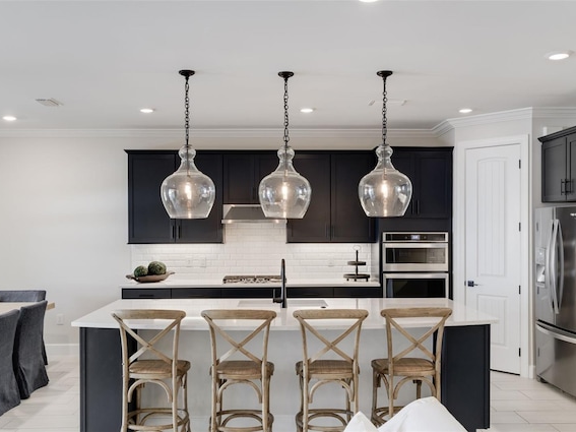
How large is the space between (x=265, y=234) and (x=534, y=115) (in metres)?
3.24

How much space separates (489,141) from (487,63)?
6.58ft

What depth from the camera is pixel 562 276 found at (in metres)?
4.62

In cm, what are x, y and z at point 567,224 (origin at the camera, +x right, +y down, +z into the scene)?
(249, 7, 458)

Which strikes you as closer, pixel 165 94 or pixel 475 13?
pixel 475 13

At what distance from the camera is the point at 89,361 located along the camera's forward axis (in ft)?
11.7

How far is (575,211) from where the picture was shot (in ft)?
14.7

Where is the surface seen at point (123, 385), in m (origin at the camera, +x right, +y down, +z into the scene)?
(-1.09, 1.13, 3.40)

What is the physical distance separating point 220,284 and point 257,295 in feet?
1.42

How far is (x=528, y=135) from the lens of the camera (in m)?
5.27

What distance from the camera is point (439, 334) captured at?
3.35 metres

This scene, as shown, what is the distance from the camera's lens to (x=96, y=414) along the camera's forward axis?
358 centimetres

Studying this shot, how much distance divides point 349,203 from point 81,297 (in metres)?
3.45

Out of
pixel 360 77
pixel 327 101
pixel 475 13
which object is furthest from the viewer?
pixel 327 101

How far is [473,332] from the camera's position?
372cm

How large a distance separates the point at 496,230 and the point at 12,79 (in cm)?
478

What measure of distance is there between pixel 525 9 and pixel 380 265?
347 centimetres

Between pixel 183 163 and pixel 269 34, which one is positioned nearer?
pixel 269 34

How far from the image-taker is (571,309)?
4520 millimetres

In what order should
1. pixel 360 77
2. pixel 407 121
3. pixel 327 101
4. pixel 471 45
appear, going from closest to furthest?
pixel 471 45 < pixel 360 77 < pixel 327 101 < pixel 407 121

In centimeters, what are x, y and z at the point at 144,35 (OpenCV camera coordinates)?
(-86, -108, 306)

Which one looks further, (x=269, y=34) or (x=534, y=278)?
(x=534, y=278)

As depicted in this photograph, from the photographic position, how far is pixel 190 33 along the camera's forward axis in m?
3.04
